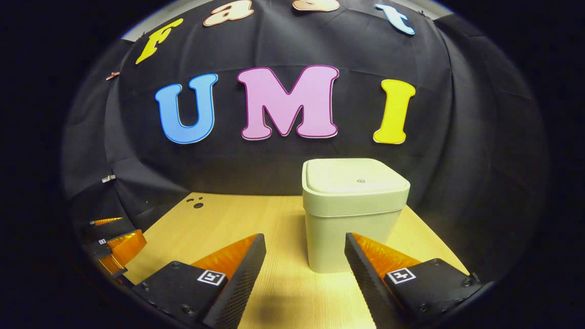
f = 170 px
What's the depth of the wooden desktop at (231, 229) in this frame?

537 millimetres.

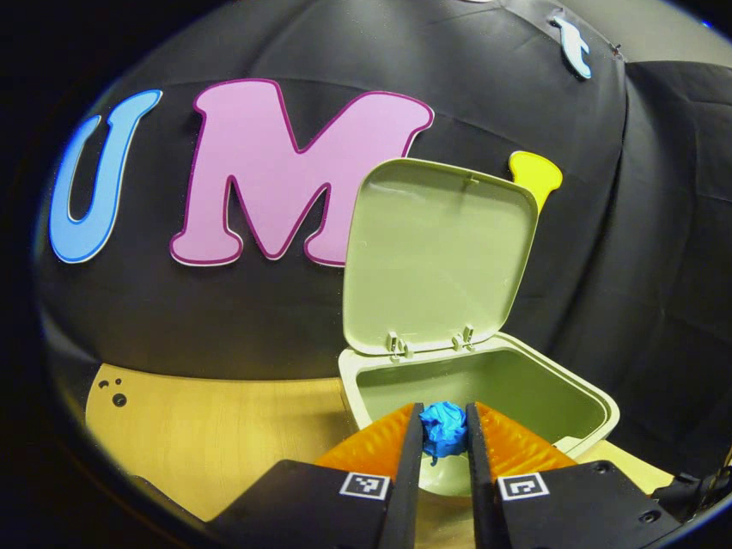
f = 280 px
What's the depth of point (655, 179) in this frame?

335 millimetres.

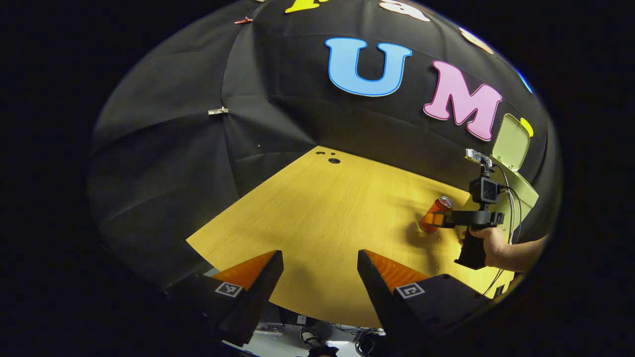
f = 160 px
What's the depth of the desktop at (317, 218) in this frame?

395 millimetres.

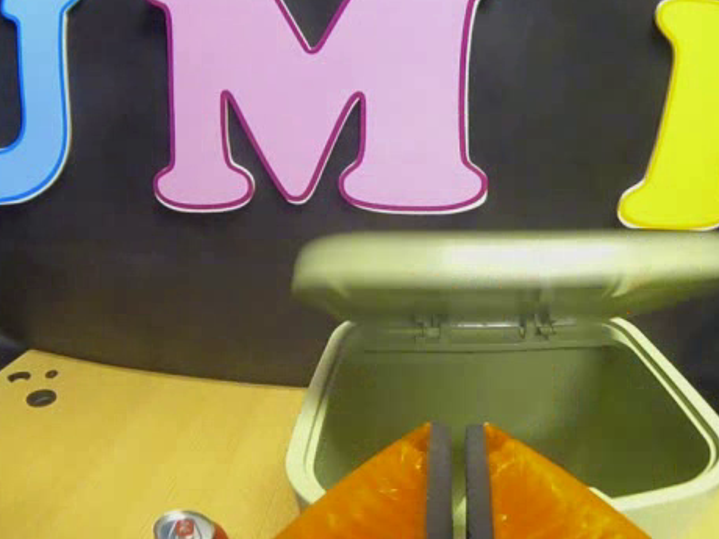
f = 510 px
What's the depth of the lid-up pale green plastic bin at (515, 405) in this frame?

330 millimetres.

